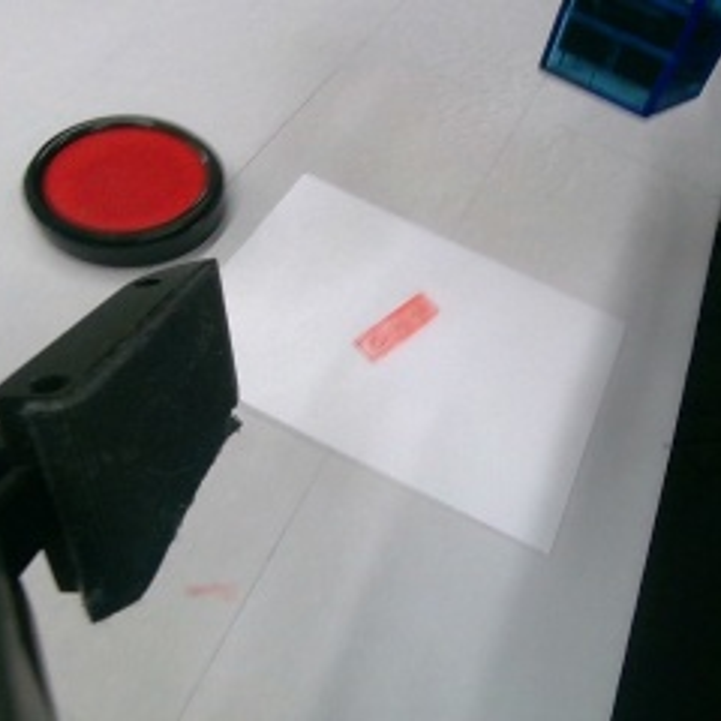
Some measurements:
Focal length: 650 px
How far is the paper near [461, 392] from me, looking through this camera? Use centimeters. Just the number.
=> 23.4
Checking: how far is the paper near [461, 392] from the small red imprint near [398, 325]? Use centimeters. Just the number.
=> 3.5
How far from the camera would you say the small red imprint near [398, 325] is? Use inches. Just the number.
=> 9.6
